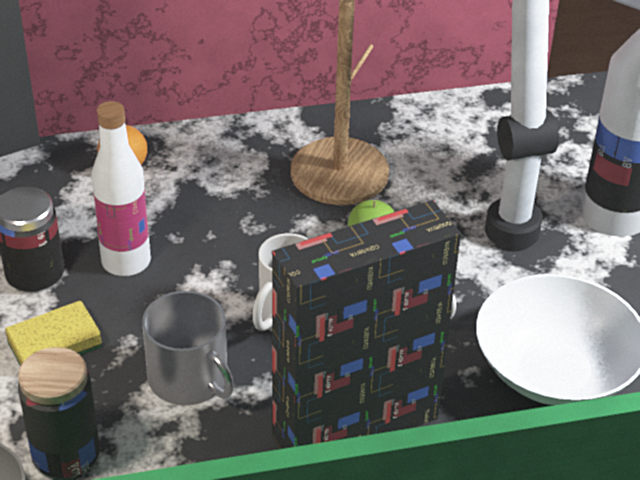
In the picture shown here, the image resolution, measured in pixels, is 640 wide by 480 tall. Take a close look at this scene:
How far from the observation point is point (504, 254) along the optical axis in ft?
5.549

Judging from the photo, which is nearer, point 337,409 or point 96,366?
point 337,409

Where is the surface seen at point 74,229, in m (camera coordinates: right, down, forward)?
(-0.310, -0.013, 1.707)

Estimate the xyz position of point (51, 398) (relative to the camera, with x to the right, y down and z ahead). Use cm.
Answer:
(-26.5, 15.6, 133.4)

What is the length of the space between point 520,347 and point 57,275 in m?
0.557

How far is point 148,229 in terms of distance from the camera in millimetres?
1710

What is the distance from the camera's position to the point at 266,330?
158.6 centimetres

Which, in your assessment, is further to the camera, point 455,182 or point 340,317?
point 455,182

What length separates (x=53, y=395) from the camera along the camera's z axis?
1333mm

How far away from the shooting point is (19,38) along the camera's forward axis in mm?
1534

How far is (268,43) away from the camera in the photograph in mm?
2125

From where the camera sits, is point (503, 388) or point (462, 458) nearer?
point (462, 458)

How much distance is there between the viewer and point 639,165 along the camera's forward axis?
164.1cm

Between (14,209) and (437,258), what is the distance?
0.533 metres

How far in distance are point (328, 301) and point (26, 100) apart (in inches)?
20.58

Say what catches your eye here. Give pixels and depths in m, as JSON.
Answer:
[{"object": "bottle", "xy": [119, 197], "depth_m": 1.563}, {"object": "jar", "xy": [30, 240], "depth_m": 1.562}]

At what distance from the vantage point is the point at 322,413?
138.8 cm

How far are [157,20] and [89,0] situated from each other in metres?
0.109
